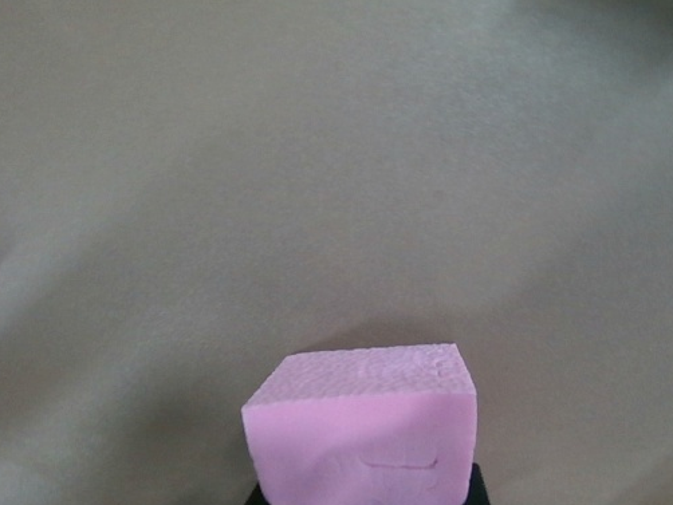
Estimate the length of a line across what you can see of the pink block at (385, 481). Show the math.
Physical size ~ 5.2 cm
Opposite edges: (259, 481), (467, 481)
Apparent size = 467 - 259 = 208 px
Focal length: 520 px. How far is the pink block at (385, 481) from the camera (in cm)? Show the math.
Distance from the camera = focal length * physical size / apparent size = 520 * 5.2 / 208 = 13.0 cm
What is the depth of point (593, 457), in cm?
19.1
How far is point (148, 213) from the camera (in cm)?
17.9
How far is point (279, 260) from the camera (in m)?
0.18
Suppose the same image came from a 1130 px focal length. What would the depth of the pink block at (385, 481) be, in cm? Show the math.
Distance from the camera = focal length * physical size / apparent size = 1130 * 5.2 / 208 = 28.2 cm
